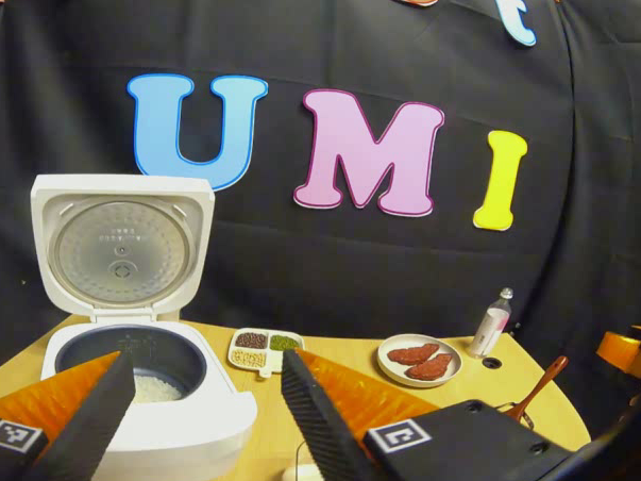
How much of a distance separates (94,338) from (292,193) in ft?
1.74

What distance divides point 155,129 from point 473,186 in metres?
0.80

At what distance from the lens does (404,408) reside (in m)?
0.10

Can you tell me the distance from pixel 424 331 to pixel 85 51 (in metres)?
1.21

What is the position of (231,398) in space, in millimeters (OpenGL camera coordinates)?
(-76, -187, -308)

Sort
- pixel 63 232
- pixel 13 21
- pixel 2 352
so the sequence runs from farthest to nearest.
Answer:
pixel 2 352, pixel 13 21, pixel 63 232

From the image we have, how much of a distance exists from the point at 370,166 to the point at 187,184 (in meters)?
0.47

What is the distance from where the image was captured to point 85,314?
40.6 centimetres

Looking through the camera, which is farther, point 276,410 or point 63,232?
point 276,410

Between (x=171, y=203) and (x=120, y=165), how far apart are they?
0.40 meters

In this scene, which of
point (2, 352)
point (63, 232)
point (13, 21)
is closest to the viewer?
point (63, 232)

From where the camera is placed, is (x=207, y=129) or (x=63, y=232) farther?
(x=207, y=129)

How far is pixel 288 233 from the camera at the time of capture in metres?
0.78

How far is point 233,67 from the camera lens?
66.1cm

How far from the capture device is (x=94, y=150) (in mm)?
648

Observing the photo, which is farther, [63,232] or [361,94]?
[361,94]

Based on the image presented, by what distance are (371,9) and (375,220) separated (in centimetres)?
60.0

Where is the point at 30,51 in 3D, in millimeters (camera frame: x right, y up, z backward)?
(-692, 548, -490)

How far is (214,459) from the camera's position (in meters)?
0.26

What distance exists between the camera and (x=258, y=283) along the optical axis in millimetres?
799

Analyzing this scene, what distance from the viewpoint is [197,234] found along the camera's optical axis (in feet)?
1.49

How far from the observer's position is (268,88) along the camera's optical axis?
2.273ft

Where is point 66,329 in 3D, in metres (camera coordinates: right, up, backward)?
(-0.353, -0.165, -0.381)
